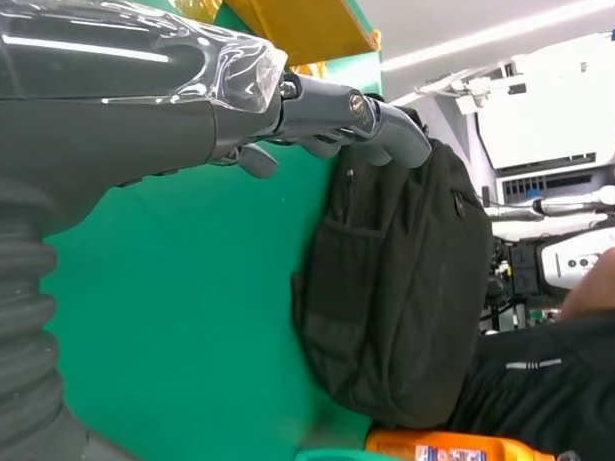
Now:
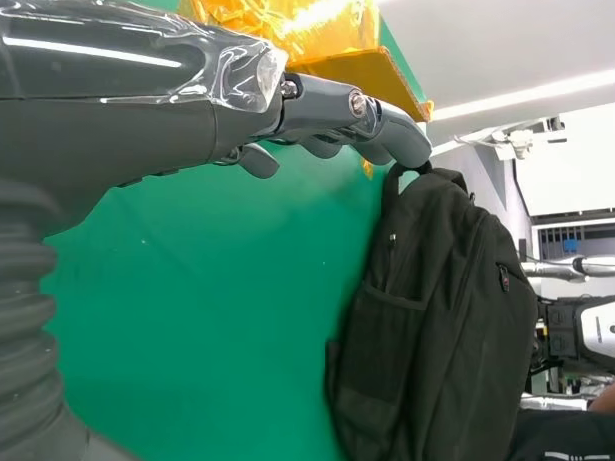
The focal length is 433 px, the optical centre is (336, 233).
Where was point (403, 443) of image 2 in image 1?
[370, 360]
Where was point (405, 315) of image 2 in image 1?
[365, 243]
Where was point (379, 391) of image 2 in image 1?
[344, 315]
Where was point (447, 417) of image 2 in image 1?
[410, 333]
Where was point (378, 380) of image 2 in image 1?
[343, 305]
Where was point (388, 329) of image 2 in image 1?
[350, 258]
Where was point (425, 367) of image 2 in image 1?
[387, 289]
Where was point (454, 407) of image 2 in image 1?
[416, 324]
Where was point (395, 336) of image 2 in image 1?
[357, 263]
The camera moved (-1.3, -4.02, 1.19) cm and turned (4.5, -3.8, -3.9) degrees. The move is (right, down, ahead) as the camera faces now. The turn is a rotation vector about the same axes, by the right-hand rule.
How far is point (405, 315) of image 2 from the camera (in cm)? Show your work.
Match in image 1: (365, 243)
Lens distortion: small
Without the rotation = (365, 243) rotated by (-4.5, 3.8, 3.9) degrees = (392, 280)
Parallax in y = 280 - 315 = -35 px
Pixels from centre = 280 - 233 = 47 px
Depth = (focal length × move down - pixels from centre × move ahead) / parallax = (433 × (-4.02) - 47 × 1.19) / (-35) = (-1740.66 - 55.93) / (-35) = -1796.59 / (-35) = 51.3 cm
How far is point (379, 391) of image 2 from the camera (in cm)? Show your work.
Match in image 1: (344, 315)
Lens distortion: small
Without the rotation = (344, 315) rotated by (-4.5, 3.8, 3.9) degrees = (366, 352)
Parallax in y = 352 - 391 = -39 px
Pixels from centre = 352 - 233 = 119 px
Depth = (focal length × move down - pixels from centre × move ahead) / parallax = (433 × (-4.02) - 119 × 1.19) / (-39) = (-1740.66 - 141.61) / (-39) = -1882.27 / (-39) = 48.3 cm
